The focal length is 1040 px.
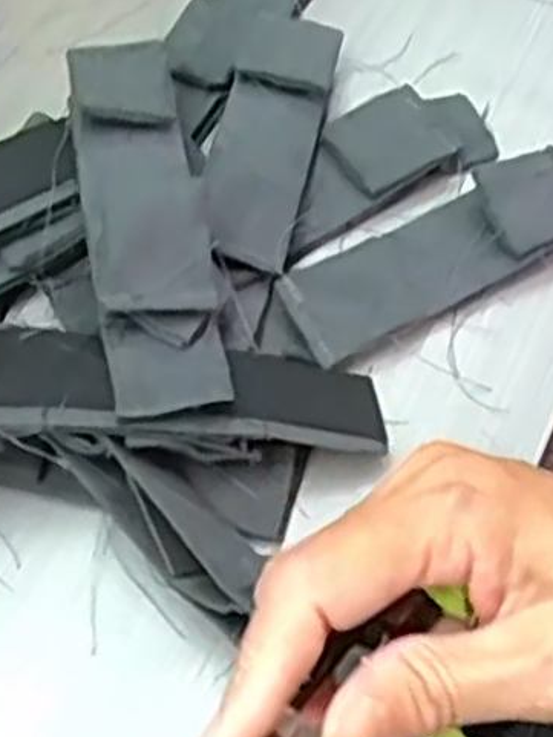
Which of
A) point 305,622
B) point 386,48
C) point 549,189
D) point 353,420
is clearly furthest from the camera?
point 386,48

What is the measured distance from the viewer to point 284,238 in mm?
456

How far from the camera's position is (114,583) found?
1.372 feet

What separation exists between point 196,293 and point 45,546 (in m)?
0.117

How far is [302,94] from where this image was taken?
49.2 centimetres

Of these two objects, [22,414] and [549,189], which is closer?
[22,414]

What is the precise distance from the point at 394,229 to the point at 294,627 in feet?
0.955

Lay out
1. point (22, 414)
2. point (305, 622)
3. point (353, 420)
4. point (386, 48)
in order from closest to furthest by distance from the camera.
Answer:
point (305, 622)
point (22, 414)
point (353, 420)
point (386, 48)

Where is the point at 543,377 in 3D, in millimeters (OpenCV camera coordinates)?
(114, 4, 443)

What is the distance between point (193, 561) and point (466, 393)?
143mm

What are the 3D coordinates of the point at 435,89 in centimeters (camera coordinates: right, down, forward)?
(8.3, -14.5, 53.0)

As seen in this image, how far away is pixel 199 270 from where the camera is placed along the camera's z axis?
1.361ft

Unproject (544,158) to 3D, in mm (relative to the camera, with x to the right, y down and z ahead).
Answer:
(126, -99, 480)

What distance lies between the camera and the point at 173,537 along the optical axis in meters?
0.373

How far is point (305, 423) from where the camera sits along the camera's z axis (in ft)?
1.352

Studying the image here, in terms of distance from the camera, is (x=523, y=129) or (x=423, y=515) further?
(x=523, y=129)

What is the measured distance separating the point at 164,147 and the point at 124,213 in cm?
6.2

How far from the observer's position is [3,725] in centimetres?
40.3

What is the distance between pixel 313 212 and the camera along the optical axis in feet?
1.580

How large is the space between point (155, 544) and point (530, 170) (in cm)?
24.5

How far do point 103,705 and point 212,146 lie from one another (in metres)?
0.242

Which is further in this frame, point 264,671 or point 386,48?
point 386,48

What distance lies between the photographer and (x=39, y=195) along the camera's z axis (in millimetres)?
463
